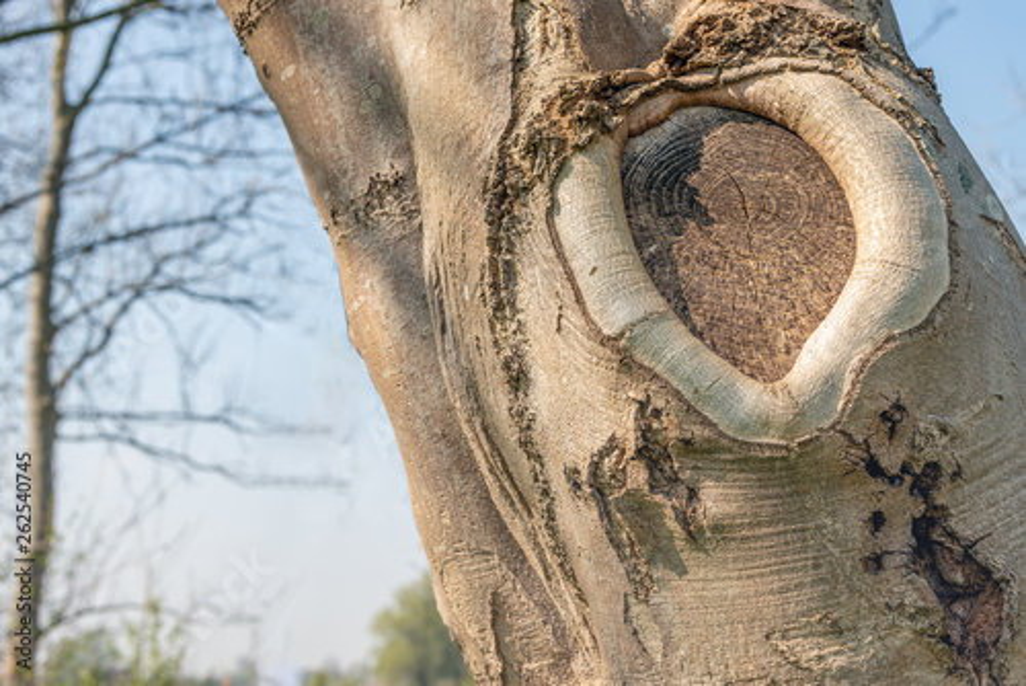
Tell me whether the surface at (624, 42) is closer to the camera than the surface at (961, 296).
No

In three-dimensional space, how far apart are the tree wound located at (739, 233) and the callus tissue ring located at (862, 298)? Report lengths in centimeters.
9 cm

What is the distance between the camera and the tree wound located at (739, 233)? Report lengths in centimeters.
73 cm

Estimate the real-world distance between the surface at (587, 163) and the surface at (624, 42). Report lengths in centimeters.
15 cm

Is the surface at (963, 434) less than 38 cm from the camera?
No

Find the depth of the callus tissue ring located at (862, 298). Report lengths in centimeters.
68 cm

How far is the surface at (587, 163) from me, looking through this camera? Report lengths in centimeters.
73 cm

